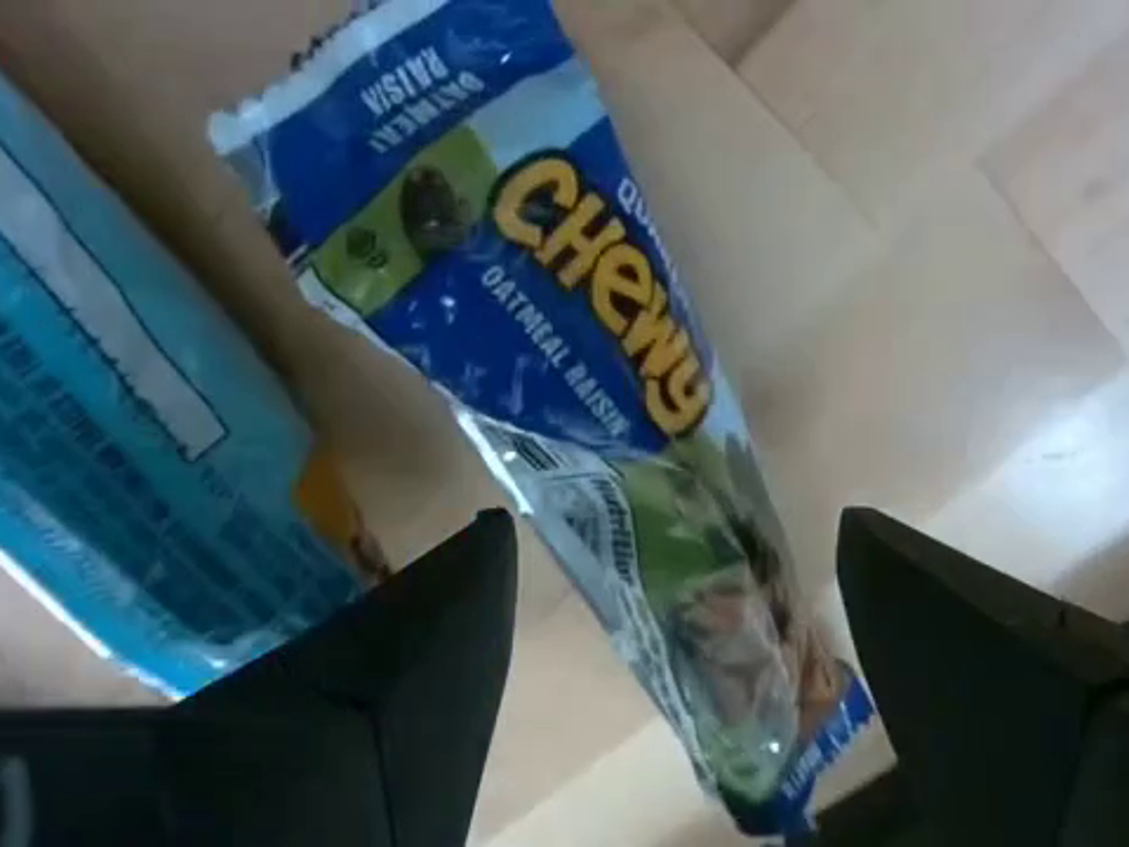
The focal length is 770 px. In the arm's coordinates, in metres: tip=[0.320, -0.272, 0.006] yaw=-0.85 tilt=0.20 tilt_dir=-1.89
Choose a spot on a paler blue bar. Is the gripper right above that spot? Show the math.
Paler blue bar: at (41, 403)
Spot straight below the gripper: (699, 549)
Gap right in the picture ≈ -0.070 m
Gap up in the picture ≈ 0.035 m
Picture right, in the arm's axes = (cos(yaw), sin(yaw)) = (cos(-0.85), sin(-0.85)) = (0.660, -0.751)
Picture up, in the arm's axes = (-sin(yaw), cos(yaw)) = (0.751, 0.660)
Move = gap right · picture right + gap up · picture up = -0.070 · (0.660, -0.751) + 0.035 · (0.751, 0.660) = (-0.020, 0.076) m
New position = tip + move = (0.320, -0.272) + (-0.020, 0.076) = (0.300, -0.196) m
Length of the move = √((-0.020)² + 0.076²) = 0.079 m
Lined up (within 0.02 m)? 0.079 ≥ 0.02, so no
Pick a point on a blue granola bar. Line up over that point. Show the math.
Blue granola bar: at (582, 403)
Spot straight below the gripper: (699, 549)
Gap right in the picture ≈ -0.016 m
Gap up in the picture ≈ 0.030 m
Picture right, in the arm's axes = (cos(yaw), sin(yaw)) = (cos(-0.85), sin(-0.85)) = (0.660, -0.751)
Picture up, in the arm's axes = (-sin(yaw), cos(yaw)) = (0.751, 0.660)
Move = gap right · picture right + gap up · picture up = -0.016 · (0.660, -0.751) + 0.030 · (0.751, 0.660) = (0.012, 0.032) m
New position = tip + move = (0.320, -0.272) + (0.012, 0.032) = (0.332, -0.240) m
Length of the move = √(0.012² + 0.032²) = 0.034 m
Lined up already (within 0.02 m)? 0.034 ≥ 0.02, so no
